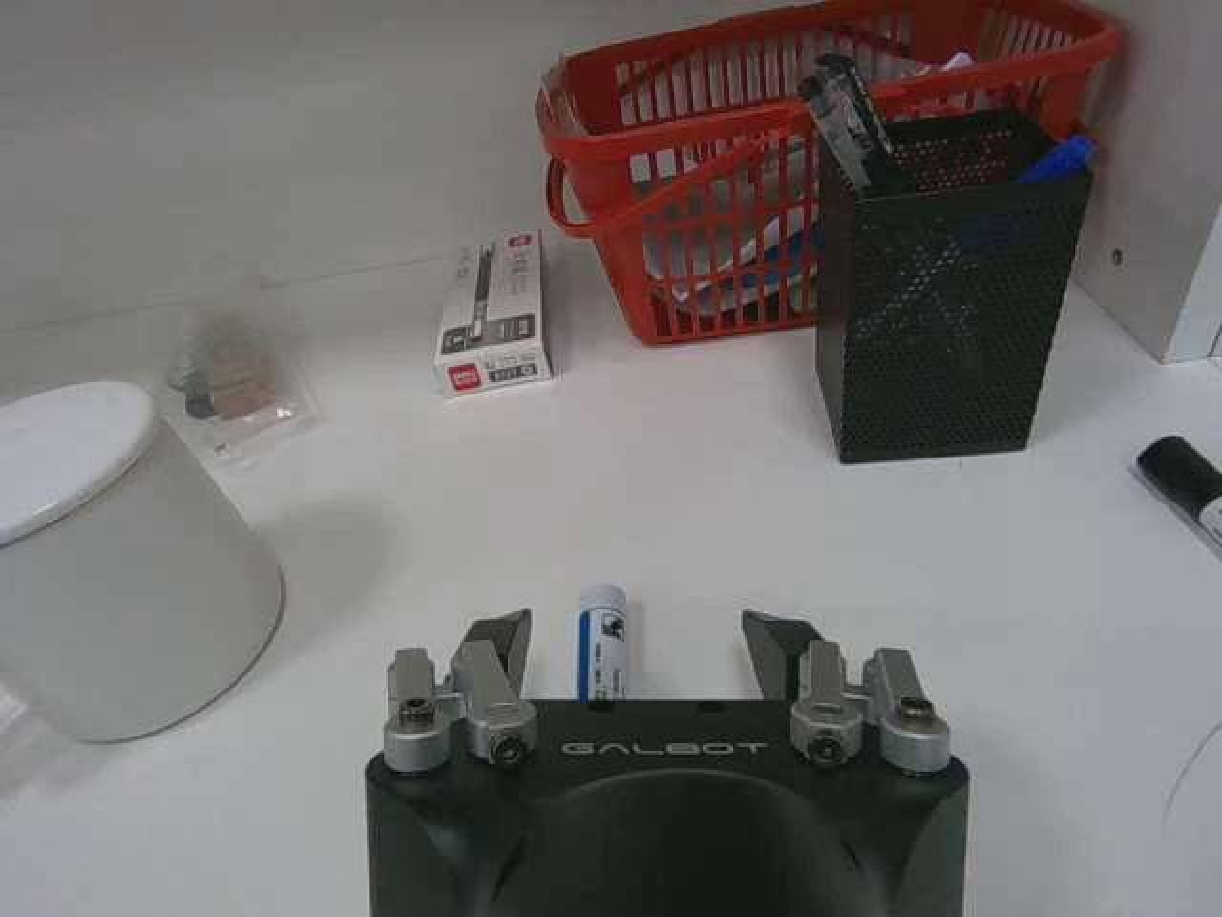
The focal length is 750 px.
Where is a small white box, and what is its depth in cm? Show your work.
Location: (497, 318)
Opposite edges: (444, 317), (545, 309)
Apparent span = √((545 − 444)² + (317 − 309)²) = 101 px
Actual span ≈ 5.8 cm
Distance from the camera = focal length × actual span ÷ apparent span = 750 × 5.8 ÷ 101 = 43.1 cm
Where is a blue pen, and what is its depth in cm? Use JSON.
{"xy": [1058, 159], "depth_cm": 22.5}
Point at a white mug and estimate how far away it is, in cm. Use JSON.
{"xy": [111, 558], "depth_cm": 22.4}
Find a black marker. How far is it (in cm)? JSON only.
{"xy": [1182, 478], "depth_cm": 25.1}
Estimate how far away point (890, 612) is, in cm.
24.6
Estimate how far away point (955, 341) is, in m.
0.262
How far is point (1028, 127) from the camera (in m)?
0.262
